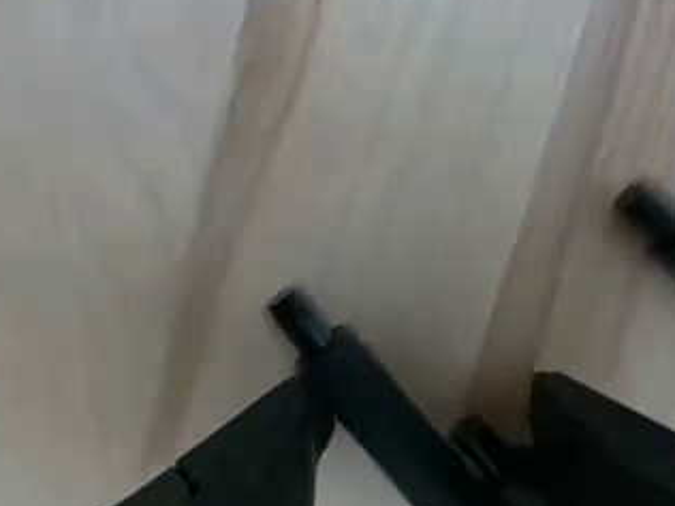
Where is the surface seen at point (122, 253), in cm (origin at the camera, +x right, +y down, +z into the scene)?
(-2.7, 0.0, 8.7)

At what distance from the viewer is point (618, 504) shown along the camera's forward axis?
0.245 ft

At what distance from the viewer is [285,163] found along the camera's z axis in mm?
84

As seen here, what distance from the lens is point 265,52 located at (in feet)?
0.263

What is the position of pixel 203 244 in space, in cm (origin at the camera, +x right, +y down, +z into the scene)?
(-1.6, -0.1, 8.6)

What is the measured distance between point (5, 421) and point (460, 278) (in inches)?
2.48

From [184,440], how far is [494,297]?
0.147ft

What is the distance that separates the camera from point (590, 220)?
82 mm

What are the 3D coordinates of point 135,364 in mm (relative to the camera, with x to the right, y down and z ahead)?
(-26, 14, 90)

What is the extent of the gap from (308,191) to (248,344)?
0.070ft

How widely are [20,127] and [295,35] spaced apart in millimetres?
35

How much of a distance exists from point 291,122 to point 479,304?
0.103 feet

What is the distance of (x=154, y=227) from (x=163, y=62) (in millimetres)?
20

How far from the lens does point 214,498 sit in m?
0.066

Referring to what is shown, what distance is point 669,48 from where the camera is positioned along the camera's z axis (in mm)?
78

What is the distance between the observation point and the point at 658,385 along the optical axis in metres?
0.085

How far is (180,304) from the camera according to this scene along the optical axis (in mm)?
88

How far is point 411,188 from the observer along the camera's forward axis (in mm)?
84
